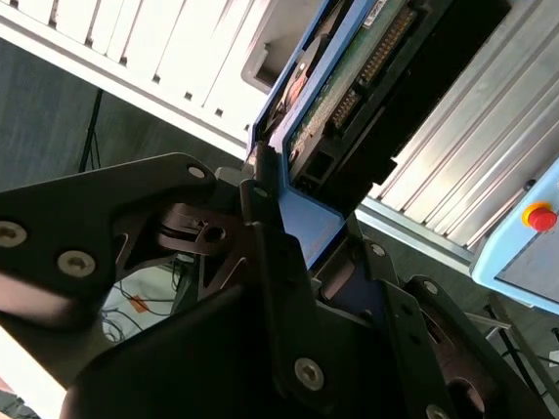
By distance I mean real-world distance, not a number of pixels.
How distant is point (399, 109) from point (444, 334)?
0.221ft

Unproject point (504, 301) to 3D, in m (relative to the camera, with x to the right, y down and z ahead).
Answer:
(0.993, 0.405, 1.707)

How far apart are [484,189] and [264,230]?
507mm

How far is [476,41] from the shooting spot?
4.28 inches

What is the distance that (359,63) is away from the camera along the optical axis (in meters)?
0.120

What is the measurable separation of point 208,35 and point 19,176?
1.312m

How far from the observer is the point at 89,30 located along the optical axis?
0.415 m

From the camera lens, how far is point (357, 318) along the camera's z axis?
0.096 meters

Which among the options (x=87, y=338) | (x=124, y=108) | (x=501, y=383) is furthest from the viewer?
(x=124, y=108)

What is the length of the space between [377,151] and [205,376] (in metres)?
0.089

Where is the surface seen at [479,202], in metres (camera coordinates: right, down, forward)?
(0.271, -0.009, 0.528)

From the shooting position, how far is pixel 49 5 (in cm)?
40.0

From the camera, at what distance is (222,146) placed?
481 mm

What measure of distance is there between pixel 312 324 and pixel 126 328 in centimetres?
169.5

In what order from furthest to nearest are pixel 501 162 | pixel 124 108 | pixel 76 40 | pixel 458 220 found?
pixel 124 108, pixel 458 220, pixel 501 162, pixel 76 40

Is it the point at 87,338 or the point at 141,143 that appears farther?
the point at 141,143

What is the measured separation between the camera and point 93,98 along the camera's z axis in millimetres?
1251

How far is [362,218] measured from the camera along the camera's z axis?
536 millimetres

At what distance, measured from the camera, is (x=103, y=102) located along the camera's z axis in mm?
1255

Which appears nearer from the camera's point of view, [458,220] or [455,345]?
[455,345]

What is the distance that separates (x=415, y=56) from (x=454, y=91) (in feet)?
1.278

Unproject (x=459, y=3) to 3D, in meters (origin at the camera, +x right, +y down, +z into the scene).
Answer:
(0.048, -0.055, 0.105)

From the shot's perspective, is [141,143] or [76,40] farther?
[141,143]
